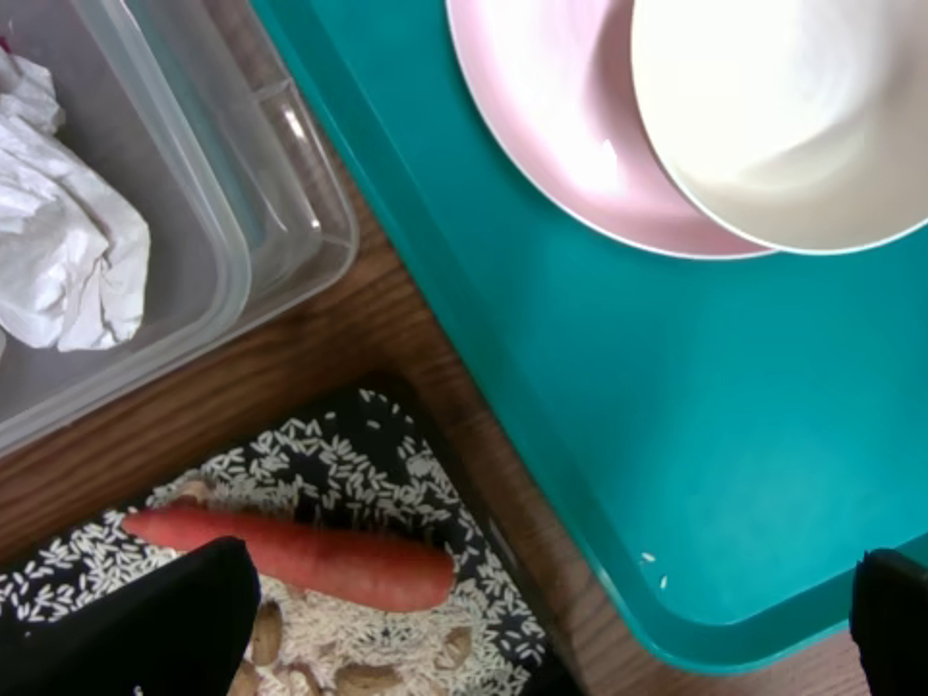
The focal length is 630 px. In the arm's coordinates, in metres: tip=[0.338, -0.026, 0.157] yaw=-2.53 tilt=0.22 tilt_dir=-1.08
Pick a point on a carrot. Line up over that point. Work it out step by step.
Carrot: pixel (381, 571)
Where the gripper would land: (543, 339)
Error right in the image ≈ -0.063 m
Error up in the image ≈ -0.088 m
Image right, in the arm's axes = (cos(yaw), sin(yaw)) = (cos(-2.53), sin(-2.53)) = (-0.819, -0.574)
Image up, in the arm's axes = (-sin(yaw), cos(yaw)) = (0.574, -0.819)
Move = error right * image right + error up * image up = -0.063 * (-0.819, -0.574) + (-0.088) * (0.574, -0.819) = (0.001, 0.108) m
Target = tip + move = (0.338, -0.026) + (0.001, 0.108) = (0.339, 0.082) m
Length of the move = sqrt(0.001^2 + 0.108^2) = 0.108 m
Lined up already (within 0.02 m)? 0.108 >= 0.02, so no
